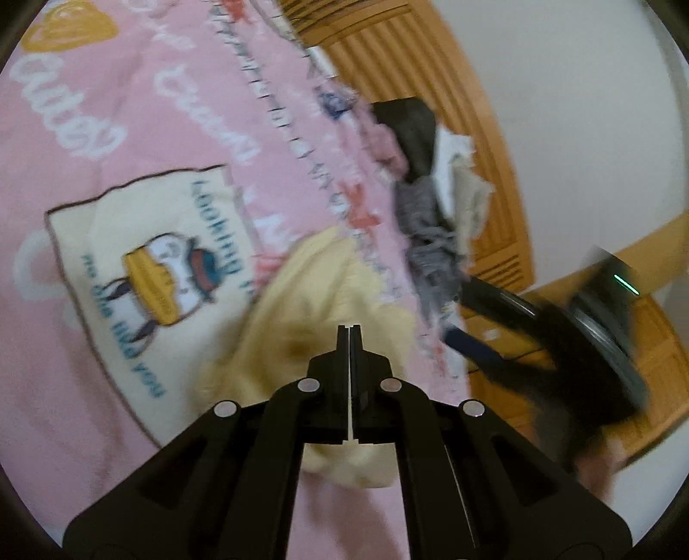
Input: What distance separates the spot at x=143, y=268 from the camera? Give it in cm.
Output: 13.8 cm
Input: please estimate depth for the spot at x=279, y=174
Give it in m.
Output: 0.320 m
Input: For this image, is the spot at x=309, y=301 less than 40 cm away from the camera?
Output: Yes
